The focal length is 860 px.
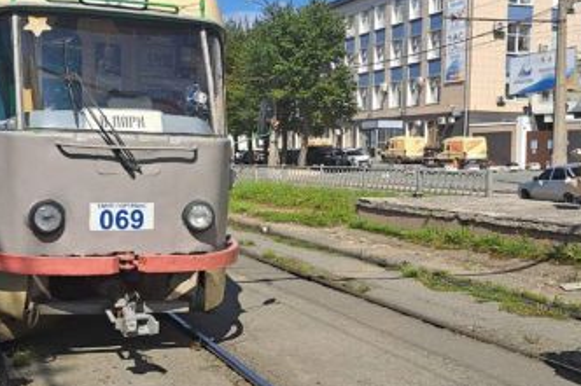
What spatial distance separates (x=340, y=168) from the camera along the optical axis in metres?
23.9

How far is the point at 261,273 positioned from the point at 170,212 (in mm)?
5525

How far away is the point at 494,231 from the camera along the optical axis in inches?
545

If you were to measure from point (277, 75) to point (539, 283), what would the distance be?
41.8m

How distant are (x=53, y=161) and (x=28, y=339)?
6.80 ft

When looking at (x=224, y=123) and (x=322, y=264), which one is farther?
(x=322, y=264)

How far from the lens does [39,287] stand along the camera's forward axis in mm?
6372

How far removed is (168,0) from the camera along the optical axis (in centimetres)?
692

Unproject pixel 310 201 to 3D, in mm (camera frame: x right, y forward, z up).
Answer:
(499, 22130, -225)

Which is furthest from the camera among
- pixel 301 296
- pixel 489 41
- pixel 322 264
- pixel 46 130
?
pixel 489 41

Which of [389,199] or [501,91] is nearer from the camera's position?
[389,199]

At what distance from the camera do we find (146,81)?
674 cm

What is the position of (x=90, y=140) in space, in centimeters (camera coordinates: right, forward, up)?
(-147, 623, 39)

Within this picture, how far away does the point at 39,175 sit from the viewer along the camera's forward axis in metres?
6.07

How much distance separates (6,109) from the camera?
628cm

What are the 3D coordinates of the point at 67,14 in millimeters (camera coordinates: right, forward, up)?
(-1696, 6472, 1360)

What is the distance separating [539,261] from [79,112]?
8.08 m

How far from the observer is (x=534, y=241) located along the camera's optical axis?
42.3ft

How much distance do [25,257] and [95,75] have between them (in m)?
1.50

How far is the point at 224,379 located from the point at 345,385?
893mm

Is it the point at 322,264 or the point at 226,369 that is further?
the point at 322,264

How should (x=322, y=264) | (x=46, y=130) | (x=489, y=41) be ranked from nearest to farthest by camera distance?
(x=46, y=130), (x=322, y=264), (x=489, y=41)

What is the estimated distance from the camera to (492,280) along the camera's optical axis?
11.6 meters
